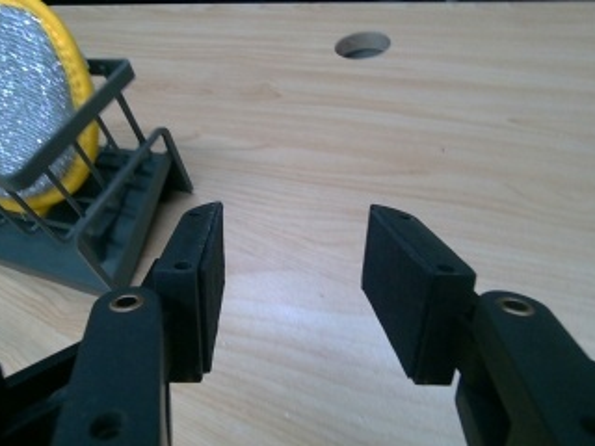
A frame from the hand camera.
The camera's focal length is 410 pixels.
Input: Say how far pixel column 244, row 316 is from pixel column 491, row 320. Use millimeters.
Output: 166
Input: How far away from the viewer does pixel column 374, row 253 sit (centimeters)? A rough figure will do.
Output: 10
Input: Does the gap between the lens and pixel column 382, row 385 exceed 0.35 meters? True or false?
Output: false
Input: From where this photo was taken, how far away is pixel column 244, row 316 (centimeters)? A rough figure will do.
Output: 22
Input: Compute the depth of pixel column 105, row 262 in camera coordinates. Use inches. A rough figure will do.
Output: 9
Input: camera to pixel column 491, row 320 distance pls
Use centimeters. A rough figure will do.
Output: 7
